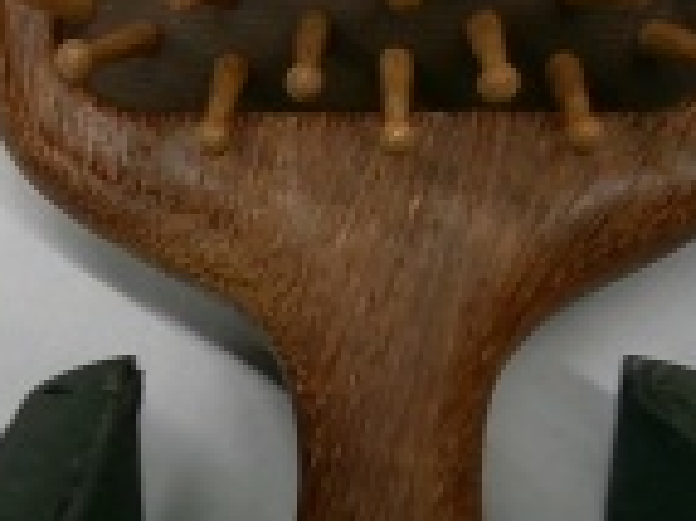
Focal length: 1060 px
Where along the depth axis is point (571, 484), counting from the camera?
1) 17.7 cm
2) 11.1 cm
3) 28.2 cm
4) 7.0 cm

2) 11.1 cm

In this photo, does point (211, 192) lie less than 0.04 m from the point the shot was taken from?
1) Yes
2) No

2) No

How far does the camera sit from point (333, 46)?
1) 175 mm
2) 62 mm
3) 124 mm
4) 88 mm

4) 88 mm

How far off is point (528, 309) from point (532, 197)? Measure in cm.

0.9 cm

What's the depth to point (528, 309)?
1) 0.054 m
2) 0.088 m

2) 0.088 m

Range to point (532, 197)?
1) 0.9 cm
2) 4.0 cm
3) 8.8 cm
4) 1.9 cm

3) 8.8 cm

